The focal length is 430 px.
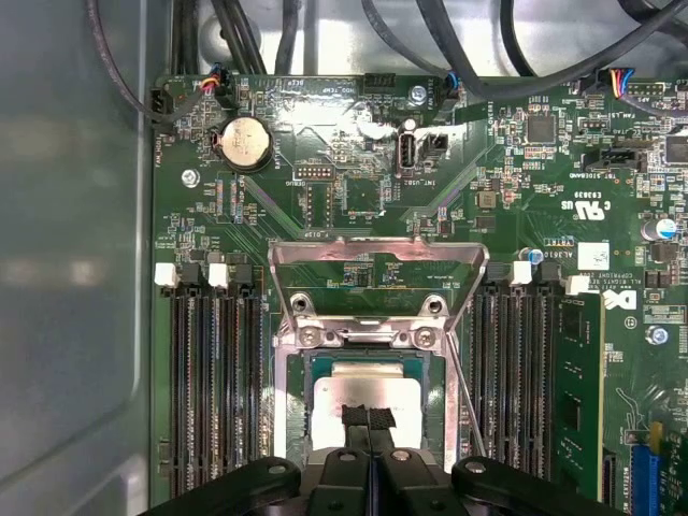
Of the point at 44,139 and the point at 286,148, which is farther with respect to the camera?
the point at 286,148

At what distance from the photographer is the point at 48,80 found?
0.121 m

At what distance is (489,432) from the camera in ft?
0.579

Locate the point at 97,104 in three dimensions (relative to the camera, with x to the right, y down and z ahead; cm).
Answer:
(-8.5, -5.4, 14.4)

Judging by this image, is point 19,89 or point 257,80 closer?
point 19,89

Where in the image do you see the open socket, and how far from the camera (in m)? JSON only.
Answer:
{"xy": [292, 420], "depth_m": 0.177}

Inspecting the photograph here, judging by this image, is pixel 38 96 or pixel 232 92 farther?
pixel 232 92

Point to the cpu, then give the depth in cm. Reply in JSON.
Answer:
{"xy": [370, 386], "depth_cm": 17.0}

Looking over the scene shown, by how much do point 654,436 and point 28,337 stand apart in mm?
223

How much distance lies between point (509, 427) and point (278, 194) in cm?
13.7

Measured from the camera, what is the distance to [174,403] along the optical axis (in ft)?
0.582

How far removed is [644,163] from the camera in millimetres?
176

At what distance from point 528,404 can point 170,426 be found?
15.0cm

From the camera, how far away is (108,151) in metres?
0.151

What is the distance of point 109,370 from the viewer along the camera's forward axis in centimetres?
15.4

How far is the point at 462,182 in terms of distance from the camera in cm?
17.9

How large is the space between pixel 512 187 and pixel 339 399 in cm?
11.3

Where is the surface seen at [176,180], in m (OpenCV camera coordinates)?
(-0.071, -0.035, 0.179)

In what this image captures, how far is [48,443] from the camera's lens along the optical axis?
122mm
